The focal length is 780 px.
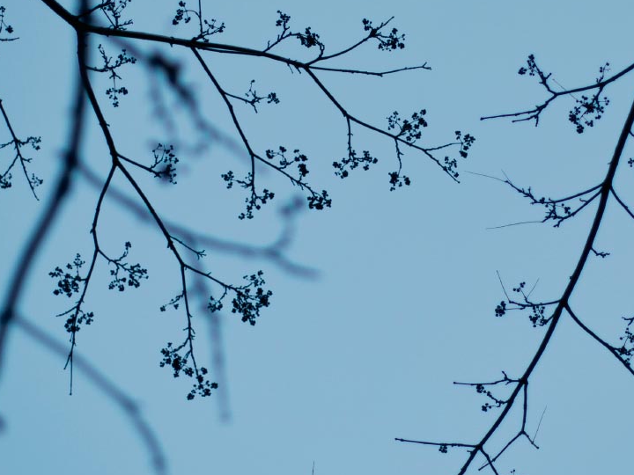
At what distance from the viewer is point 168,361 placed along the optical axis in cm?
297

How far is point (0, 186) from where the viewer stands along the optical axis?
10.1 ft

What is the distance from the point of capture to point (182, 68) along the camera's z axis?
10.0ft

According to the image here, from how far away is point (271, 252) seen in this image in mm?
3042

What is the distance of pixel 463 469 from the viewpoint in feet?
10.1
